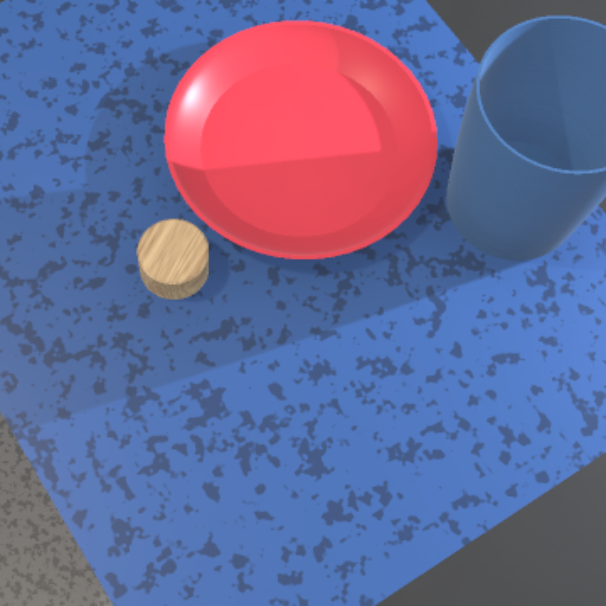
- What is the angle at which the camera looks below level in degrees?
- 68 deg
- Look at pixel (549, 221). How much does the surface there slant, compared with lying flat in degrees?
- 86 deg
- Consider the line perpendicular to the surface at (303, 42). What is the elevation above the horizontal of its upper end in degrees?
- 52 deg
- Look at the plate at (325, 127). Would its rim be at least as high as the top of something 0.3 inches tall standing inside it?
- Yes
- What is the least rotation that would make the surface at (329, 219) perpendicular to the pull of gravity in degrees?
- 0 deg
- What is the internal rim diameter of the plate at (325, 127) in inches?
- 6.1 inches
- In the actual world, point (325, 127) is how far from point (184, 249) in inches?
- 5.0 inches
